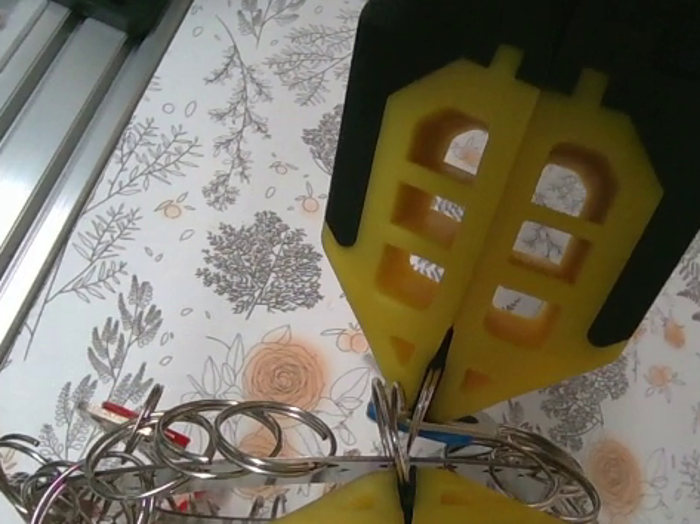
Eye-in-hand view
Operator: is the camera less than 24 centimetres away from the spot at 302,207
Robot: No
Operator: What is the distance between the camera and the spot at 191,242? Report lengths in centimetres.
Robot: 29.2 centimetres
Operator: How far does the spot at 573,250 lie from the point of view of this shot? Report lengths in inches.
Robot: 3.3 inches
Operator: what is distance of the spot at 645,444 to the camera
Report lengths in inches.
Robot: 12.9 inches
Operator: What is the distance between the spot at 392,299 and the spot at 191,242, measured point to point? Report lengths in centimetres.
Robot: 21.5 centimetres
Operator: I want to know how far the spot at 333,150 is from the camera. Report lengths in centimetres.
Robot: 34.4 centimetres
